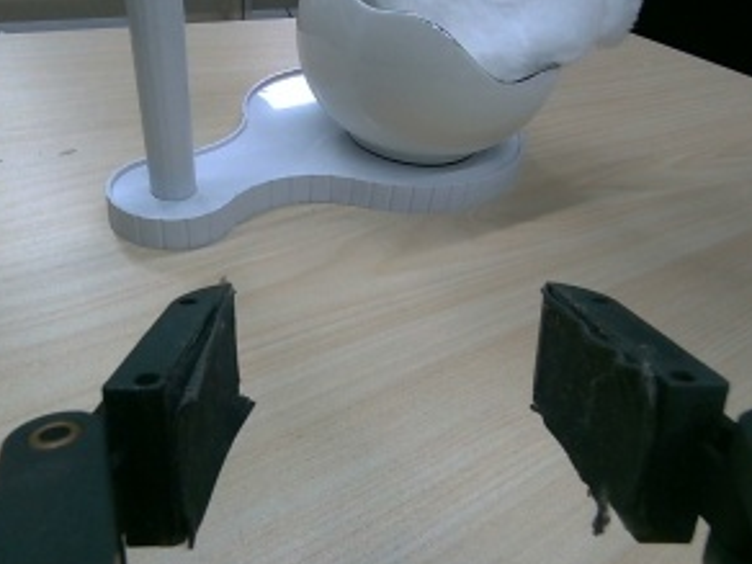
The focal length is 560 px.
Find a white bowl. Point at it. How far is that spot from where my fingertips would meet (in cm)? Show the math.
Where the fingertips would meet: at (392, 320), depth ≈ 11.4 cm
White bowl: at (403, 86), depth ≈ 24.4 cm
Ahead = object depth - fingertip depth = 24.4 - 11.4 = 13.0 cm
Right of the fingertips ≈ 1.6 cm
Down from the fingertips ≈ -9.4 cm
Total distance = √(ahead² + right² + down²) = √(13.0² + 1.6² + (-9.4)²) = 16.1 cm
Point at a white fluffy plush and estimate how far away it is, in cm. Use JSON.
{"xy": [529, 19], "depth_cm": 25.7}
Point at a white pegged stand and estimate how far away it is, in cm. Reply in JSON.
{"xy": [289, 160], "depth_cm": 28.3}
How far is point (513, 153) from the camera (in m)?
0.321
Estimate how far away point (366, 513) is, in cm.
15.7
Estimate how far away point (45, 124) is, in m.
0.315
